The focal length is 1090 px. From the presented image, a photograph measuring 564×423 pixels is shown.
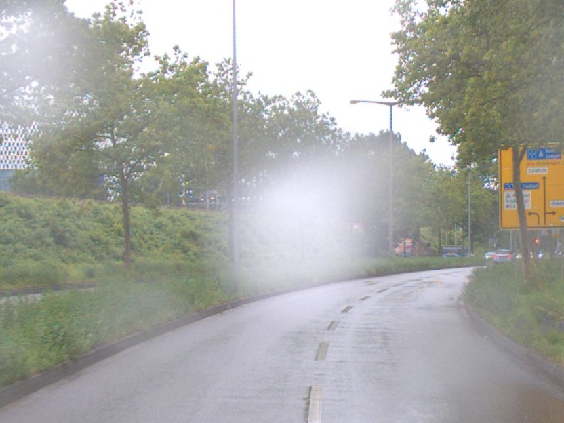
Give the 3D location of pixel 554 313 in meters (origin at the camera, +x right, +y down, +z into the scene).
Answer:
(4.87, 1.74, 19.36)

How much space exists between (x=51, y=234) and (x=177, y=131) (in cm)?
3283

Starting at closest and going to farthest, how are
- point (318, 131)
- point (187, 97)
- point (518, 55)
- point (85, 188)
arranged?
point (518, 55)
point (187, 97)
point (85, 188)
point (318, 131)

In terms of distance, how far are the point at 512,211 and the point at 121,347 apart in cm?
2767

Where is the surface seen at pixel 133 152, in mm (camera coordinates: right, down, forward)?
(-6356, -2410, 47575)

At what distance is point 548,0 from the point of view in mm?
16677

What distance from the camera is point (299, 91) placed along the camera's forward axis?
262 ft

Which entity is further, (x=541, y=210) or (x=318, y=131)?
(x=318, y=131)

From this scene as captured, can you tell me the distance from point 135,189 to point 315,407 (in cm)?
4296

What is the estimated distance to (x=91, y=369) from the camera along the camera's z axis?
544 inches

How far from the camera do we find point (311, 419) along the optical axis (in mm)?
9852

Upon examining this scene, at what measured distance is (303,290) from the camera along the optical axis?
37640 millimetres

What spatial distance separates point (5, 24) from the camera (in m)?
35.7

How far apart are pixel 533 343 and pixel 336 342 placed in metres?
3.44

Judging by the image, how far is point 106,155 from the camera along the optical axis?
169 feet

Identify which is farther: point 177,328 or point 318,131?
point 318,131

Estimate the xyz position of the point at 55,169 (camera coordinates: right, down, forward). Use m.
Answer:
(-10.53, -1.87, 51.61)

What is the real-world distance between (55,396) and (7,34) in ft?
85.5

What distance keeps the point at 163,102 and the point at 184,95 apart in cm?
205

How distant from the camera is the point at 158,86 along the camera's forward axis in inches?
1932

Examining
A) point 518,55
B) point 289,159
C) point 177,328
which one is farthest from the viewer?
point 289,159

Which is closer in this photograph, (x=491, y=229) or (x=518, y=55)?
(x=518, y=55)

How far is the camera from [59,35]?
37.1 meters
